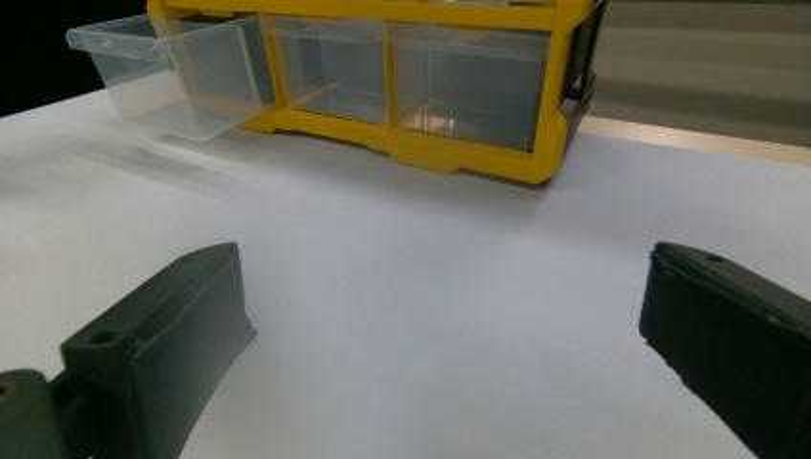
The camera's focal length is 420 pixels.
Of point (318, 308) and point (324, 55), point (324, 55) is higher.
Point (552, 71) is 3.4in above the tabletop.
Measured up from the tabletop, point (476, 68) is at 3.1in.
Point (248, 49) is 3.2in above the tabletop.
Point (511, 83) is 2.8in above the tabletop.
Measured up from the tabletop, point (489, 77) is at 2.9in.
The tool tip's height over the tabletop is 3.6in.
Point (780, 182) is 0.0in above the tabletop.
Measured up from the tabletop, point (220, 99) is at 2.0in.
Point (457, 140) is 1.0in above the tabletop.
